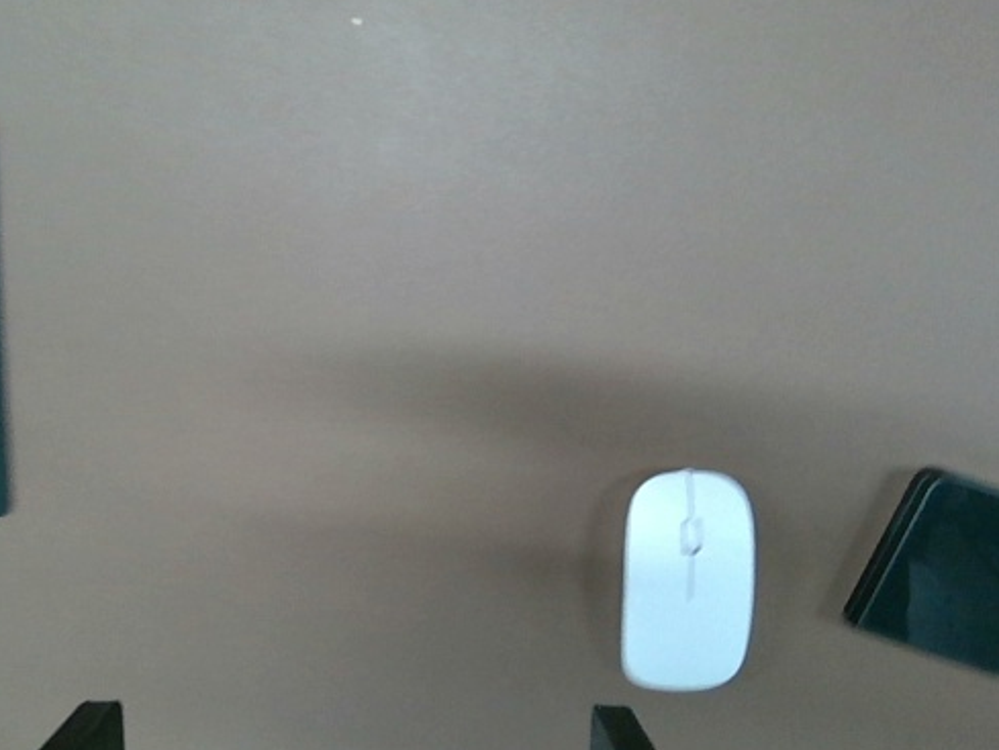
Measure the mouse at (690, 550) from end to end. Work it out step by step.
Physical span: about 11.2 cm
Opposite edges: (685, 688), (693, 468)
Apparent span = sqrt((693 - 685)^2 + (688 - 468)^2) = 220 px
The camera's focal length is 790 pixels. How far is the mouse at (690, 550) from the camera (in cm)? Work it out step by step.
Distance from the camera = focal length * physical span / apparent span = 790 * 11.2 / 220 = 40.2 cm
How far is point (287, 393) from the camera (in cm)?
39.2
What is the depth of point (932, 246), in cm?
34.1
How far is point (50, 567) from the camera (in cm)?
43.1
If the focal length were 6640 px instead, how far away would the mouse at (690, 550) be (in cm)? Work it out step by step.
Distance from the camera = focal length * physical span / apparent span = 6640 * 11.2 / 220 = 338.0 cm
